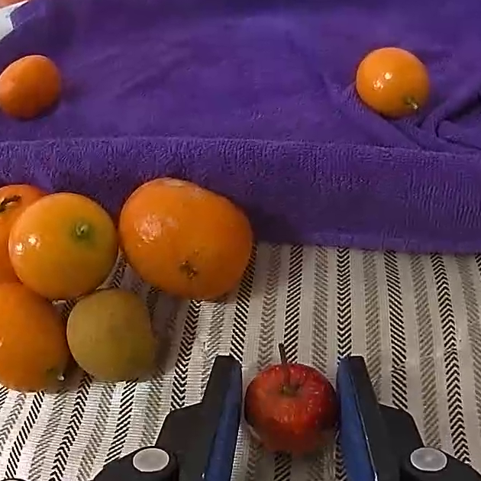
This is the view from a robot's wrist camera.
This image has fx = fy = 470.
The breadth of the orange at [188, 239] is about 1.6 in.
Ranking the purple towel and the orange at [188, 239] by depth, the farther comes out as the purple towel.
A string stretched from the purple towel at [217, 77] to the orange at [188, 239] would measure 5.6 in.
